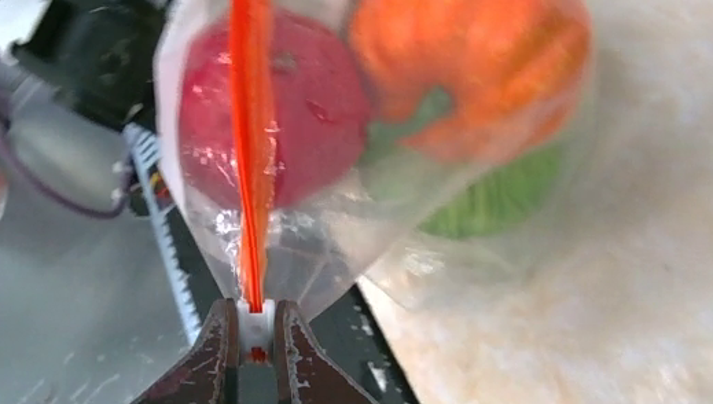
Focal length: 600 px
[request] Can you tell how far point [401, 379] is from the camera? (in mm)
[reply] 326 millimetres
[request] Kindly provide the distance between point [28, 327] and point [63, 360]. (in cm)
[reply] 7.5 centimetres
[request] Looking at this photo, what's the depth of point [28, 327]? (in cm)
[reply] 52.2 centimetres
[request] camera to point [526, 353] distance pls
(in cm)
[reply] 29.8 centimetres
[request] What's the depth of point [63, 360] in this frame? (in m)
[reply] 0.479 metres
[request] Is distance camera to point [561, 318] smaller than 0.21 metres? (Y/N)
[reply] N
